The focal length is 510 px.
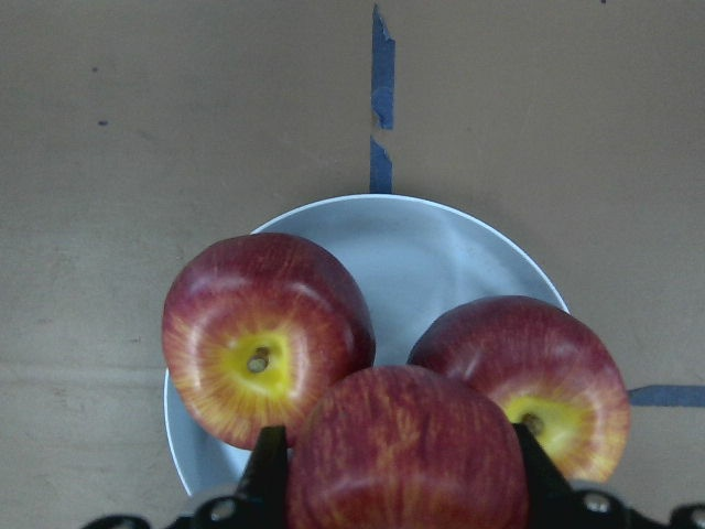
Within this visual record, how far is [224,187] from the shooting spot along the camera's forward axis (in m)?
0.233

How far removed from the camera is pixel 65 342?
9.54 inches

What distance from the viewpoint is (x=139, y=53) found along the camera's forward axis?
22.9 cm

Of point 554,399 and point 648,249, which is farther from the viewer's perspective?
point 648,249

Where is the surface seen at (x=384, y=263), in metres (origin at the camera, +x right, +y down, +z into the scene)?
(0.014, -0.001, 0.229)

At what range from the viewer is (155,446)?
24.6 cm

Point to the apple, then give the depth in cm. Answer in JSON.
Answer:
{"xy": [402, 431], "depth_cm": 12.0}

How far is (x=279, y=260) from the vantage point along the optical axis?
0.563 feet

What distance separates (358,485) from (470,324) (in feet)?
0.265

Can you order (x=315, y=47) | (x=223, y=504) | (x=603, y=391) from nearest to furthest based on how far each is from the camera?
(x=223, y=504), (x=603, y=391), (x=315, y=47)

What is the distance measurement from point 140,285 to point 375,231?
113 mm

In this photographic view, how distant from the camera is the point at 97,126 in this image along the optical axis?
0.762 ft

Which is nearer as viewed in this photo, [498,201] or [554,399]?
[554,399]

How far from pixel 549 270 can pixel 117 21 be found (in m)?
0.224

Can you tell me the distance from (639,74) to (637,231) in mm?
68

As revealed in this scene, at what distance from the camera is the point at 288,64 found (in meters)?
0.227

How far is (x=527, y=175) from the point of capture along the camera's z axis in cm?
22.7

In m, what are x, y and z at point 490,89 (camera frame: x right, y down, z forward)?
(0.060, -0.077, 0.224)

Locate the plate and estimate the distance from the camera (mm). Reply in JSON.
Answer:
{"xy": [430, 259], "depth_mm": 226}
